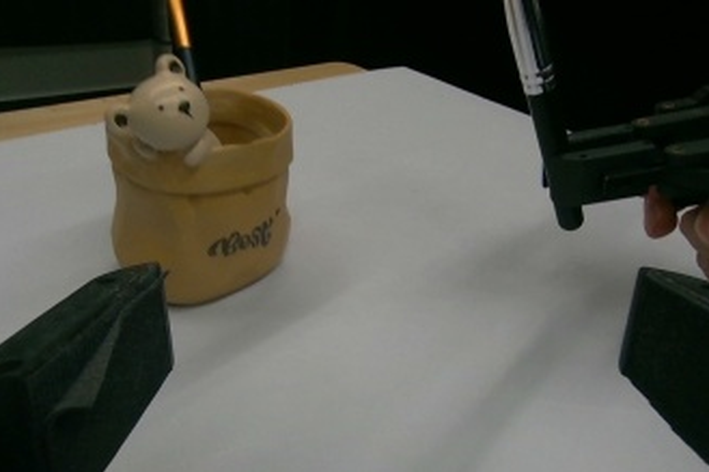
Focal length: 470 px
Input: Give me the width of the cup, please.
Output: 72mm.
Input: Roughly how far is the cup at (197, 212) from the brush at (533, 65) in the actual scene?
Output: 145mm.
